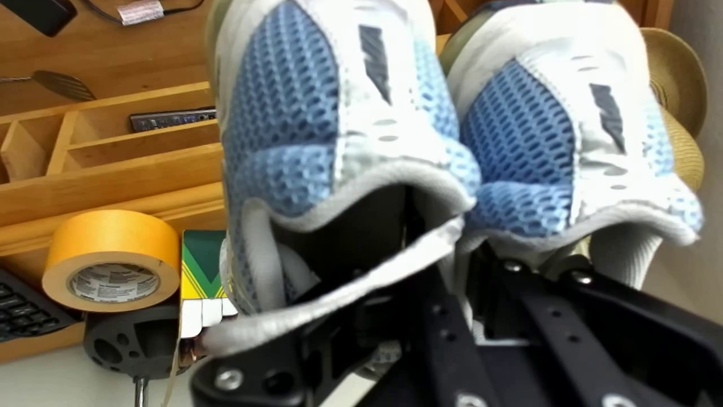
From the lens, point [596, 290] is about 0.114 meters away.
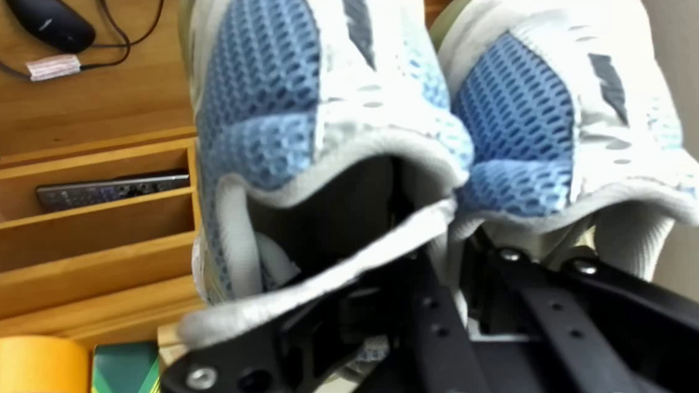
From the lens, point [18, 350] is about 0.372 meters away.
